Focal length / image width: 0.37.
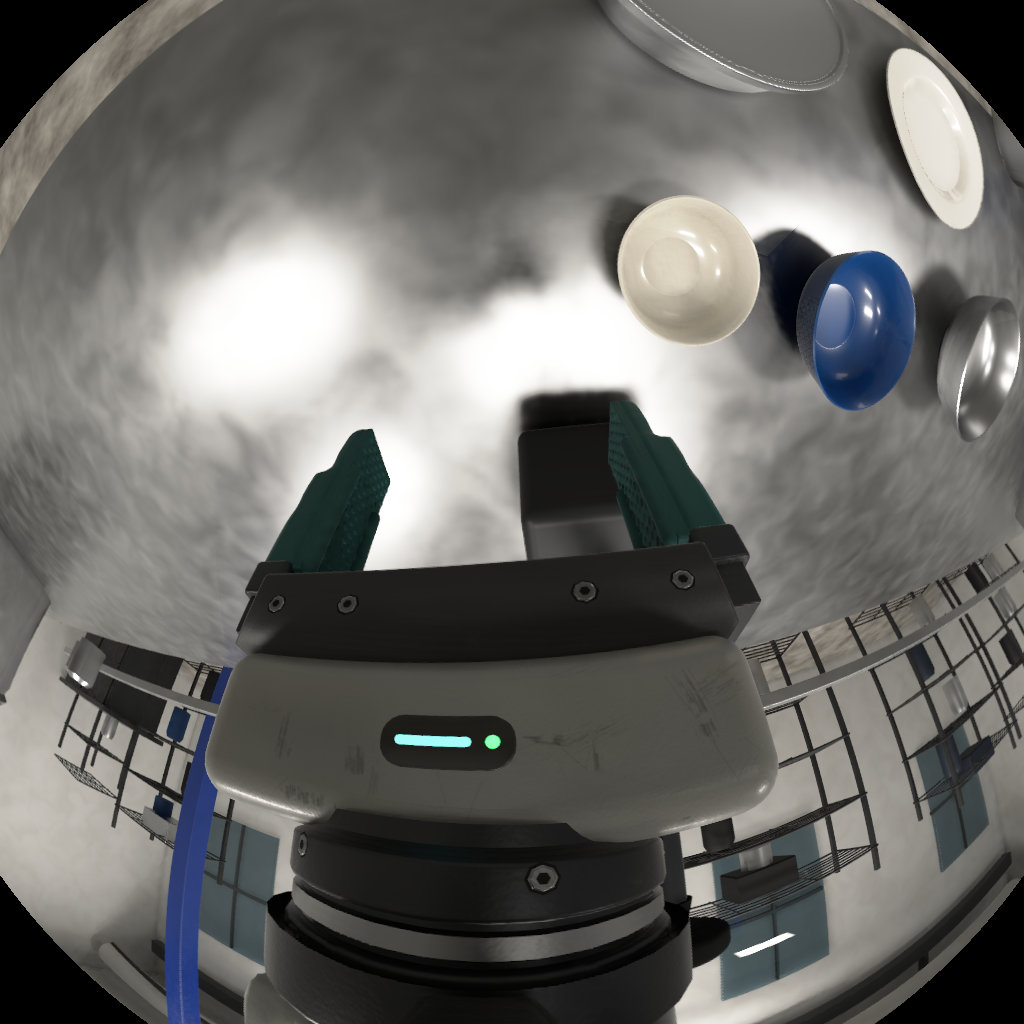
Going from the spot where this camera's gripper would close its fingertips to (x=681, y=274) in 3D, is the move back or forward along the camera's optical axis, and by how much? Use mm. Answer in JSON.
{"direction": "forward", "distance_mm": 38}

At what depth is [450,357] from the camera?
237mm

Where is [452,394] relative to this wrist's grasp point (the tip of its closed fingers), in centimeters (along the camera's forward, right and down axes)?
(10.4, -3.4, -5.4)

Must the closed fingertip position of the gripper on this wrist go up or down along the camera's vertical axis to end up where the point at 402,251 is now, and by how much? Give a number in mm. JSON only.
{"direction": "up", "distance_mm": 131}

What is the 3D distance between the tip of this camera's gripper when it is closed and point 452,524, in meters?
0.195

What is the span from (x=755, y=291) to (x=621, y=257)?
8.6 centimetres

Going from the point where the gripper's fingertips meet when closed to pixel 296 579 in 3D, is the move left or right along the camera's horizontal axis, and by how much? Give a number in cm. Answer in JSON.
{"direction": "left", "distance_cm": 3.8}

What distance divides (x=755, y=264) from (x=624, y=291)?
8.6cm

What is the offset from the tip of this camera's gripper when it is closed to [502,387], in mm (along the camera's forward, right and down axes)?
(101, 1, -58)

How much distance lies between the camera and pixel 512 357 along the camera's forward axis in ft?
0.780

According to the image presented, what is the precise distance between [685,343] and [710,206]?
0.278 feet

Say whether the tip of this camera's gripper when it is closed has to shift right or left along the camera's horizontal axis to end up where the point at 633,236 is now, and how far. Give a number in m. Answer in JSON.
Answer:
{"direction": "right", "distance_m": 0.078}

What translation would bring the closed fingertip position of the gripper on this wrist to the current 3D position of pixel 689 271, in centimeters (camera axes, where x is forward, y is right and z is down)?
(3.6, 12.0, -12.4)

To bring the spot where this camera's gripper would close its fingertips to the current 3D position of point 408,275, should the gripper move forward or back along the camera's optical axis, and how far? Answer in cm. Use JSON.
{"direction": "forward", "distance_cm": 4.7}

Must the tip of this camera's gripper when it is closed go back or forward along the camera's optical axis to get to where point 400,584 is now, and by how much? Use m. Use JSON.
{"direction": "back", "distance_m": 0.083}

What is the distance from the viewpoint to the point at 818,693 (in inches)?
112.56

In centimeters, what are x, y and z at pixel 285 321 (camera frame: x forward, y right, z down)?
(20.9, -15.9, -13.3)

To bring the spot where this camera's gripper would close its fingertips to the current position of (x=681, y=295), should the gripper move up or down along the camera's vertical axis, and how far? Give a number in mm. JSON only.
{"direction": "up", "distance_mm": 110}

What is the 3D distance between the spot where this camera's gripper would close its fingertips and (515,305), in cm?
12.0

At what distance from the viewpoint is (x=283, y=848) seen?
228.5cm
